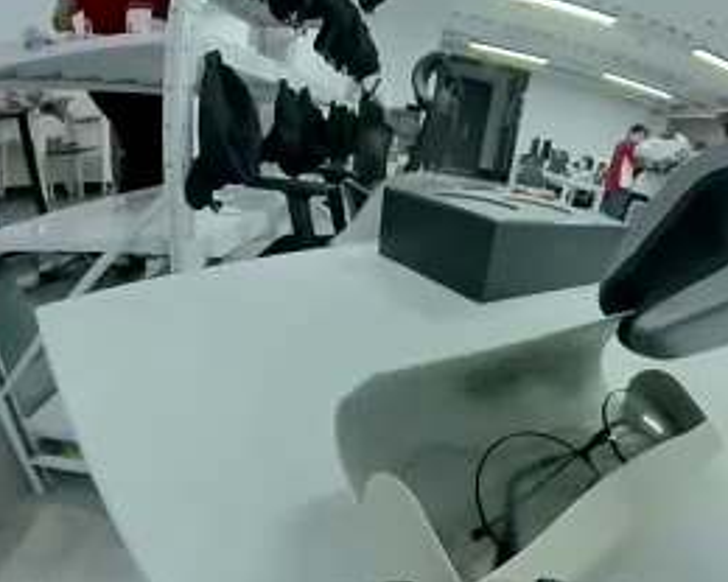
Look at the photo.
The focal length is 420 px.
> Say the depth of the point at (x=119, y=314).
0.283 m
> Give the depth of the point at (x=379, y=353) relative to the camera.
0.249 m
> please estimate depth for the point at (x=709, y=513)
0.124 m
